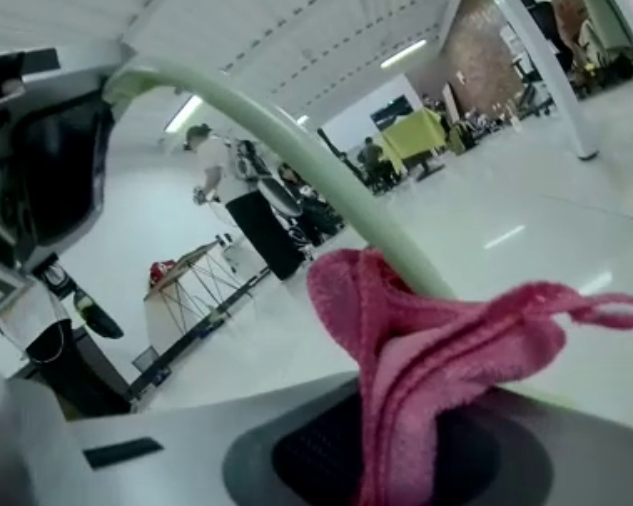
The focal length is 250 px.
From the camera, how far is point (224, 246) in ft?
13.92

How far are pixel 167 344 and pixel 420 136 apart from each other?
3.71m

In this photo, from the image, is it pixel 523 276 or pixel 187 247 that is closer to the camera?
pixel 523 276

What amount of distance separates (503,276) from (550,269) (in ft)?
0.29

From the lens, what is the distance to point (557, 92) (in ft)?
1.39

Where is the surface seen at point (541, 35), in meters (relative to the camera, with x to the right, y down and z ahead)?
(0.573, -0.626, 0.379)

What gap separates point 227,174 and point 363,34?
415.2 cm

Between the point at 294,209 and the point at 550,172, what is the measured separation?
6.069 feet

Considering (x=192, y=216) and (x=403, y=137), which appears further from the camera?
(x=192, y=216)

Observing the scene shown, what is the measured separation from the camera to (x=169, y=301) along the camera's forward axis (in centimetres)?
302.4

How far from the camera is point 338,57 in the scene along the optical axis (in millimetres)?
4374

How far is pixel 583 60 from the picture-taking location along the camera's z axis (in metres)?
1.08

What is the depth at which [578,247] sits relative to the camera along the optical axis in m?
0.27

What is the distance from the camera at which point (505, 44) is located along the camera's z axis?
2.45 m

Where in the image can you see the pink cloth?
(433, 339)

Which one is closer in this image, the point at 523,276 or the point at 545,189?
the point at 523,276

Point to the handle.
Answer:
(301, 156)

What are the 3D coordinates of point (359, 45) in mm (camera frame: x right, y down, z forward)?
(625, -4167, 4210)

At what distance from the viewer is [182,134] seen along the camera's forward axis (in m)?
4.23
